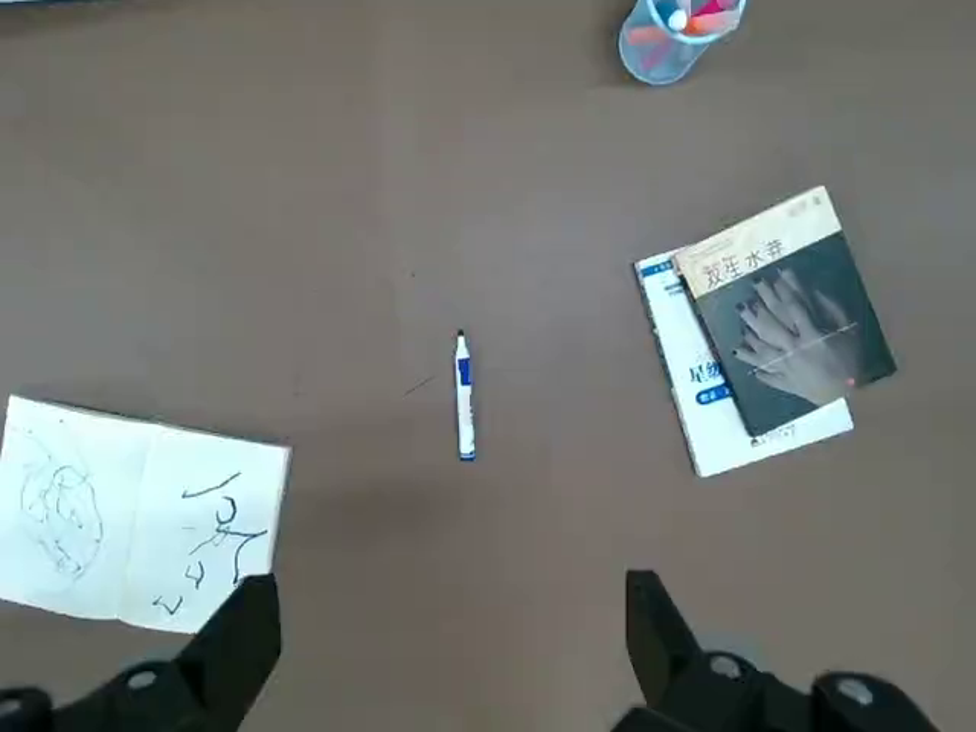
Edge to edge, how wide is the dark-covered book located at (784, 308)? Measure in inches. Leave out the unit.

6.4

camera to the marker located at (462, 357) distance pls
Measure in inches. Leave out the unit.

24.1

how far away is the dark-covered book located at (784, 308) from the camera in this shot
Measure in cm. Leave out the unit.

60.0

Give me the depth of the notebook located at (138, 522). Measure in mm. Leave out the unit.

609

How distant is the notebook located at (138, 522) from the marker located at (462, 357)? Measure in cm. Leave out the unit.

37.9

